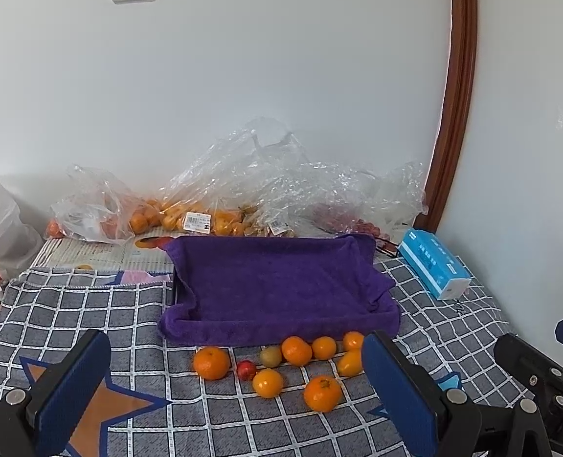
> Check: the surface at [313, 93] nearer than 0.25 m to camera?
No
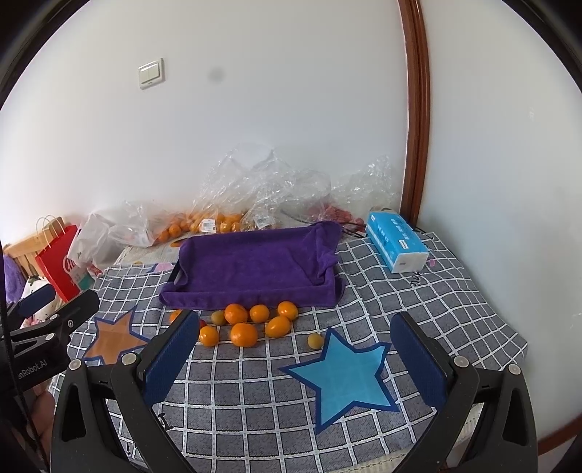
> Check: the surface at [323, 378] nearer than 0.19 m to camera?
No
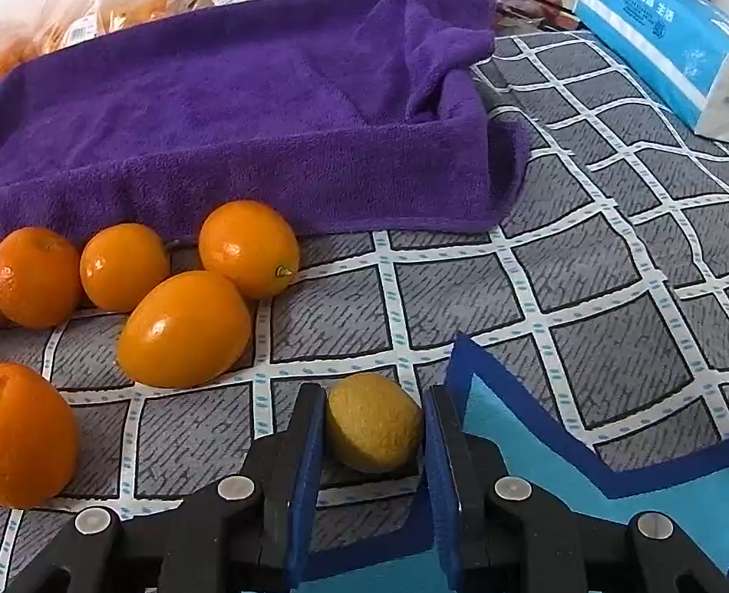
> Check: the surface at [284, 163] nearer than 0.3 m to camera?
Yes
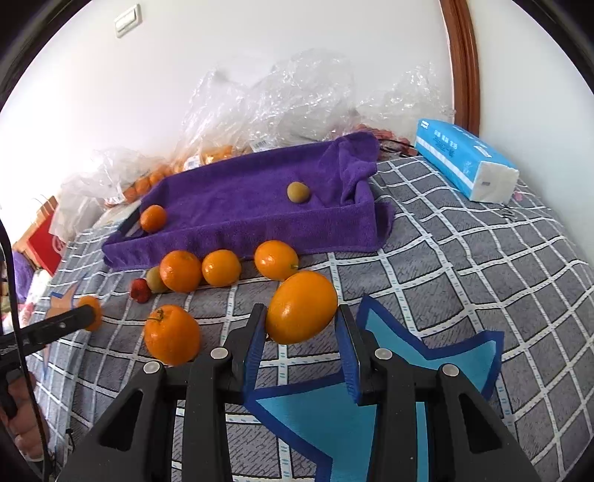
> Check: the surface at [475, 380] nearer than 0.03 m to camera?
No
